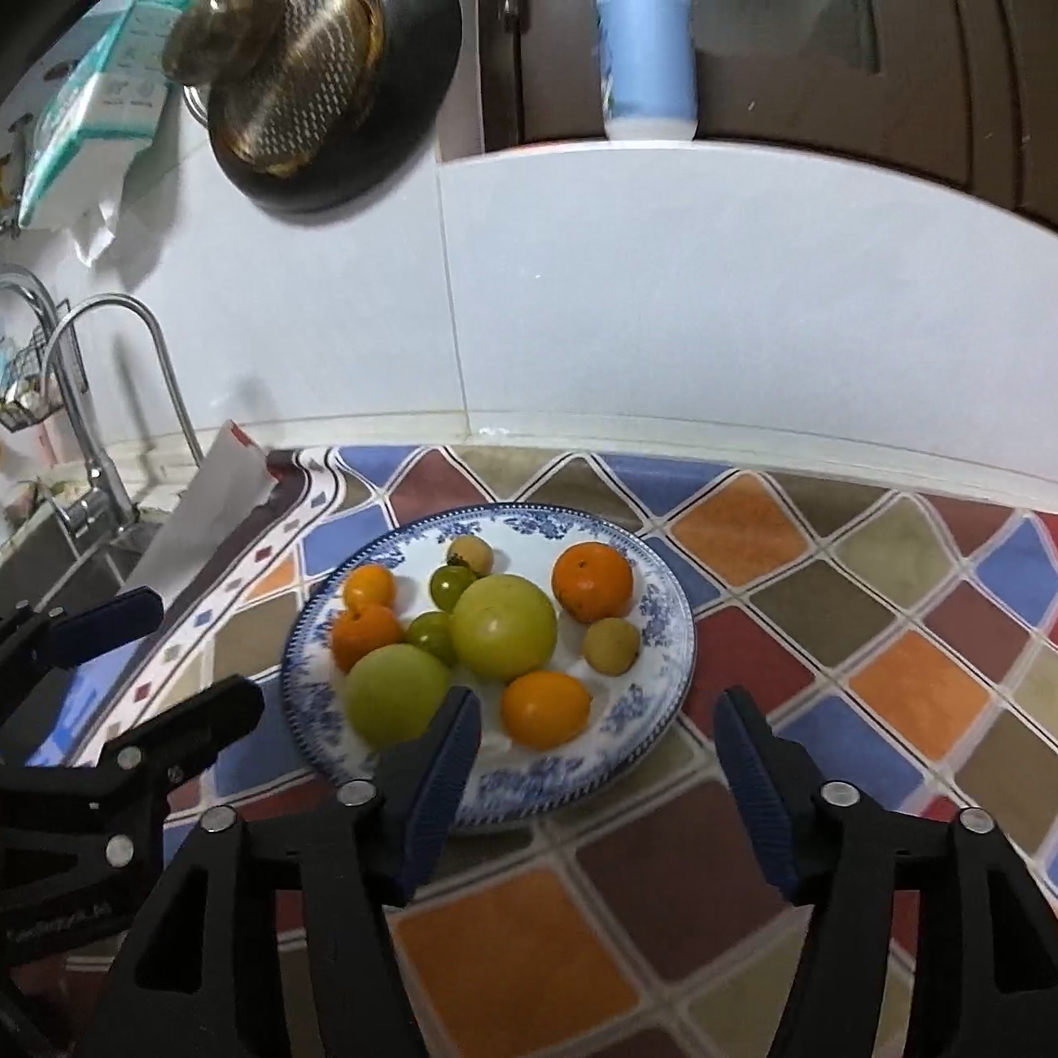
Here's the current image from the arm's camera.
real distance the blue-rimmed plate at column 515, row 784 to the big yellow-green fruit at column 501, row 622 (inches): 2.7
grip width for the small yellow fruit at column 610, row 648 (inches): 1.0
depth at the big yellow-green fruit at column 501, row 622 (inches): 8.3
